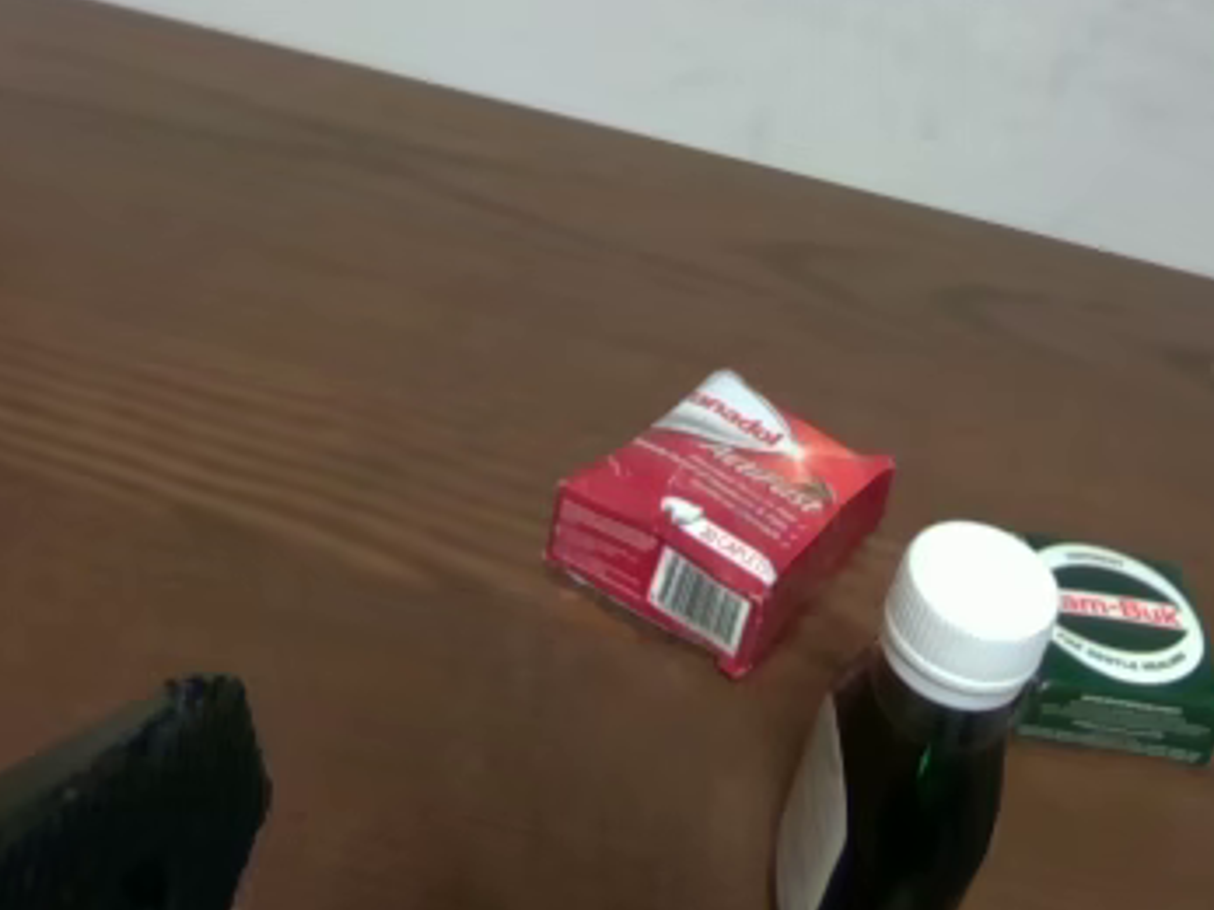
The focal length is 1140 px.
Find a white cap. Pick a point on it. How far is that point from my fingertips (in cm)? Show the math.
Where the fingertips would meet: pixel (761, 726), depth ~ 9.5 cm
White cap: pixel (977, 589), depth ~ 20.4 cm
Ahead = object depth - fingertip depth = 20.4 - 9.5 = 10.9 cm
Right of the fingertips ~ 3.8 cm
Down from the fingertips ~ 1.4 cm
Distance = sqrt(ahead**2 + right**2 + down**2) = sqrt(10.9**2 + 3.8**2 + 1.4**2) = 11.6 cm
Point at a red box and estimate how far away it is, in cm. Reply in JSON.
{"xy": [711, 519], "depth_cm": 31.8}
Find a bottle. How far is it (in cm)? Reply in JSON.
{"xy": [897, 778], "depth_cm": 21.4}
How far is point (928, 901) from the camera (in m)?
0.22
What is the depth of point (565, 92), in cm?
61.9
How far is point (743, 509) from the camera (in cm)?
32.3
